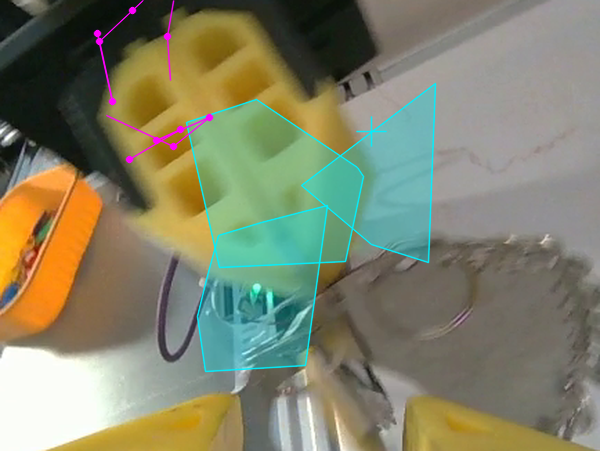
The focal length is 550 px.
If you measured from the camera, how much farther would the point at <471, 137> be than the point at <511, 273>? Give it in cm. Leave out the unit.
40.7

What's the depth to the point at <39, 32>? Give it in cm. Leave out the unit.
13.2

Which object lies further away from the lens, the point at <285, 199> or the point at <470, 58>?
point at <470, 58>

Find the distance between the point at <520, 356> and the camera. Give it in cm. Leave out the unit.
12.6

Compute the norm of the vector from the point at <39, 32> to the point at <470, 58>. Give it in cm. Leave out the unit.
54.4

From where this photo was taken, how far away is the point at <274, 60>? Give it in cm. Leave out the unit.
11.3

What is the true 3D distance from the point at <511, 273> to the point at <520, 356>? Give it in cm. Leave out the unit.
2.3

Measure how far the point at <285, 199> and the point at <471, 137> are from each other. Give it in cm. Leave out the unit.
45.6

